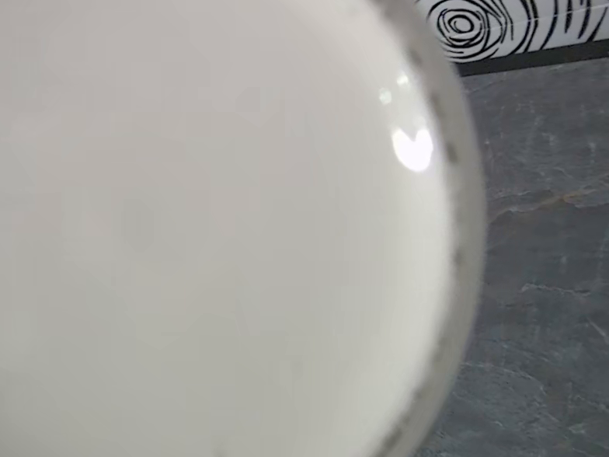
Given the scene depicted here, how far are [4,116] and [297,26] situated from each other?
31 millimetres

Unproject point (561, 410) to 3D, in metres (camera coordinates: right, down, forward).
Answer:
(0.130, 0.094, 0.355)

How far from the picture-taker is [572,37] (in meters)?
0.528

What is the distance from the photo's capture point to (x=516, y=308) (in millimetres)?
401

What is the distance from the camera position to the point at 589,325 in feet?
1.228

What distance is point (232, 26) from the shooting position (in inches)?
2.07

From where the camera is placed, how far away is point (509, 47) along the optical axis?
558 millimetres

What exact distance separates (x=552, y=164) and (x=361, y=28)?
0.424 metres

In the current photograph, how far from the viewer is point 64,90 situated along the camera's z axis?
4.8cm

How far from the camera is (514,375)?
37.7 centimetres

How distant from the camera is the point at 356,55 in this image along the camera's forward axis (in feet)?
0.183

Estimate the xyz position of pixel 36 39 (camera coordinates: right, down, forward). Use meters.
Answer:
(-0.026, -0.018, 0.046)

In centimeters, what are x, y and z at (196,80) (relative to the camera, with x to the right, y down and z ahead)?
(-1.1, -1.4, 5.2)

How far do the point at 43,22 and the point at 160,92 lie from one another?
1.4 cm

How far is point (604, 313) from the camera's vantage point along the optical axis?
374 mm

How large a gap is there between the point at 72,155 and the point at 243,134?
17 millimetres

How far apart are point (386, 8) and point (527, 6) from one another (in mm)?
521
